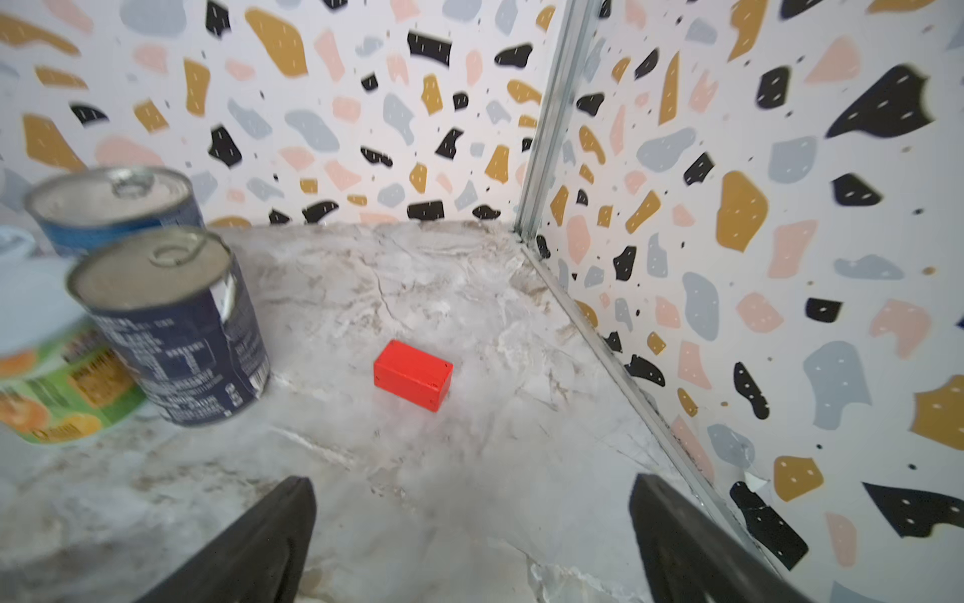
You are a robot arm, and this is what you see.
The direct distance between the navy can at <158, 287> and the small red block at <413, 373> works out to 0.161 m.
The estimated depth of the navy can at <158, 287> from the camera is 0.187 m.
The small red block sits 0.267 m from the camera.
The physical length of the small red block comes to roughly 0.062 m.
